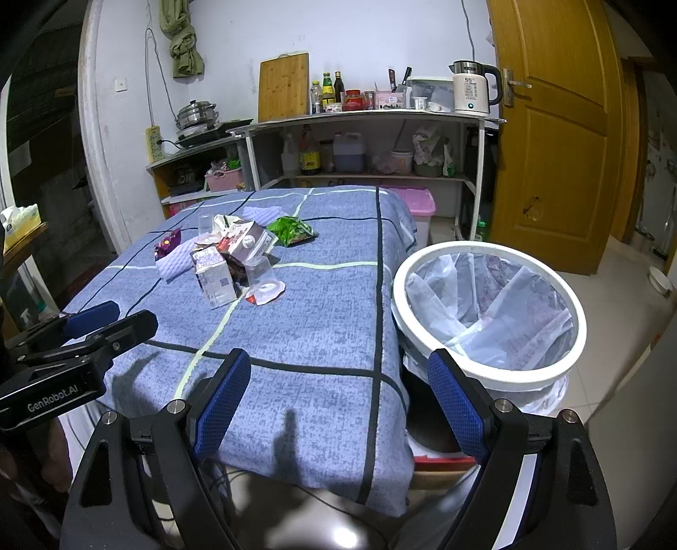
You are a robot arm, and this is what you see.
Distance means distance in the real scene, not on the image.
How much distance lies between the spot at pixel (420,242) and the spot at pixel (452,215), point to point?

around 0.574 meters

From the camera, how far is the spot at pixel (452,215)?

around 1.442 meters

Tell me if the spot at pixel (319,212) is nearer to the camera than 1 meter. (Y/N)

Y

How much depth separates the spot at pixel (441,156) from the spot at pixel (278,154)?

around 0.198 meters

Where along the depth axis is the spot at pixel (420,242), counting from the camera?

around 1.056 meters

